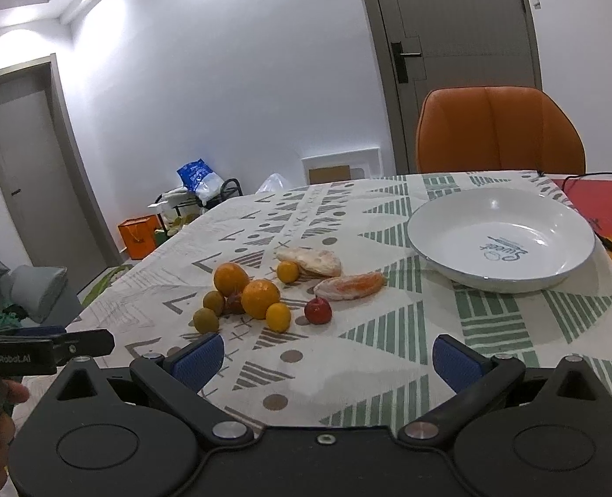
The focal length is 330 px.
Is the point at (111, 322) farther from the camera than the point at (170, 222)?
(1) No
(2) Yes
-> (1)
Is the point at (177, 309) set back farther from the camera than the point at (469, 161)?
(1) No
(2) Yes
-> (1)
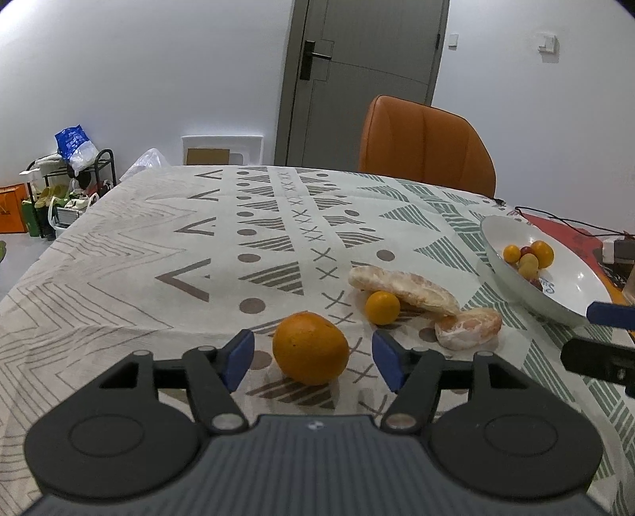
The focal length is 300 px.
Is the point at (113, 210) farther from the camera than the point at (324, 125)?
(1) No
(2) Yes
-> (1)
Is the point at (89, 191) set back farther from the camera than the point at (396, 174)?
(1) No
(2) Yes
-> (2)
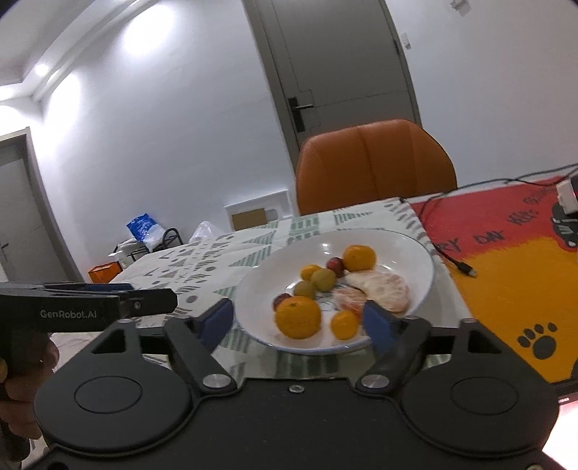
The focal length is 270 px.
Is the point at (171, 255) farther from the camera than the point at (247, 104)?
(1) No
(2) Yes
-> (1)
Is the point at (479, 348) set back farther from the camera than the point at (108, 248)?
(1) No
(2) Yes
-> (1)
